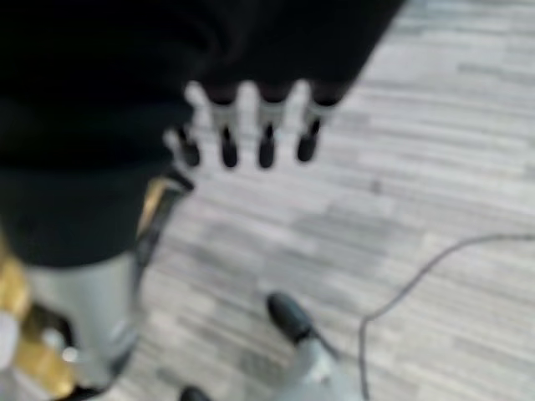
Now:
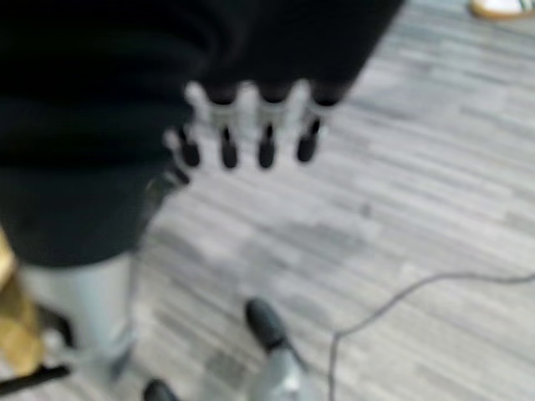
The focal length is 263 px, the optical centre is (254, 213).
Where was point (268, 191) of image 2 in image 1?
[273, 184]
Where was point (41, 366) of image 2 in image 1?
[77, 387]
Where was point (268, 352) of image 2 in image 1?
[296, 344]
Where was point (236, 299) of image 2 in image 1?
[257, 296]
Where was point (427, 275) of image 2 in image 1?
[451, 243]
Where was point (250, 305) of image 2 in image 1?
[271, 300]
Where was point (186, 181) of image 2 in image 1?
[191, 187]
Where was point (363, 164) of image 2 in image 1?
[366, 141]
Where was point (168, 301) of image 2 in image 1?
[190, 307]
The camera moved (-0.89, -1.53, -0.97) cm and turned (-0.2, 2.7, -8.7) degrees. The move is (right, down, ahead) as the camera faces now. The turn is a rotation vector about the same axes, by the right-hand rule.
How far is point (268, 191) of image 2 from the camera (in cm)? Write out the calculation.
Match in image 1: (273, 184)
Lens distortion: small
Without the rotation = (273, 184) rotated by (0.2, -2.7, 8.7) degrees = (265, 185)
Disparity in y = 185 − 191 = -6 px, too small to triangulate
Depth ≈ 72.6 cm
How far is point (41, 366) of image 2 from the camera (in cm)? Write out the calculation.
Match in image 1: (77, 387)
Lens distortion: small
Without the rotation = (77, 387) rotated by (0.2, -2.7, 8.7) degrees = (33, 361)
Disparity in x = 33 − 41 = -8 px, too small to triangulate
Depth ≈ 55.0 cm
